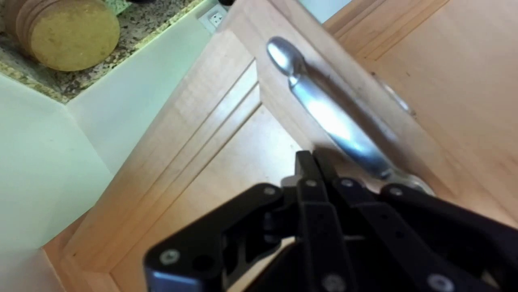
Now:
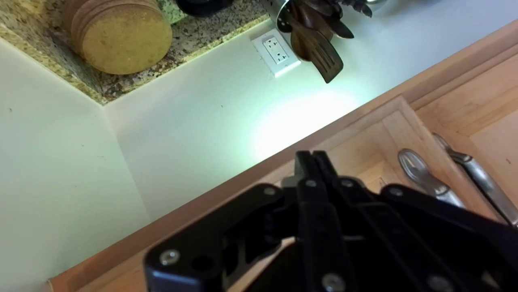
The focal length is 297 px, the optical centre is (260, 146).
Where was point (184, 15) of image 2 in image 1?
[128, 4]
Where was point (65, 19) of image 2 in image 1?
[9, 23]
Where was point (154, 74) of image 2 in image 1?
[110, 66]
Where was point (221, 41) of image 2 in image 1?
[168, 24]
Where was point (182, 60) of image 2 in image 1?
[134, 48]
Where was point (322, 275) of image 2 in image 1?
on the gripper
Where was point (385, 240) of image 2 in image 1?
on the gripper
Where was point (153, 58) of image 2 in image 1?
[105, 50]
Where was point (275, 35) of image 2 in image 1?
[219, 10]
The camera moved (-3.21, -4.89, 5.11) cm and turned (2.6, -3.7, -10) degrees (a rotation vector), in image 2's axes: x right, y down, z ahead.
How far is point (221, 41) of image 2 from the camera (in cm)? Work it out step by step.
Same point in image 1: (168, 24)
Lens distortion: small
Without the rotation = (168, 24) rotated by (-2.6, 3.7, 10) degrees = (211, 29)
Disparity in y = 29 - 41 = -12 px
Pixels from centre = 29 - 146 = -117 px
Depth = (focal length * move down - pixels from centre * move ahead) / disparity = (297 * (-4.89) - (-117) * 5.11) / (-12) = (-1452.33 - (-597.87)) / (-12) = -854.46 / (-12) = 71.2 cm
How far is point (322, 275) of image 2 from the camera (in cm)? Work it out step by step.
Same point in image 1: it moves with the camera, so can't triangulate
Estimated depth ~ 7.0 cm
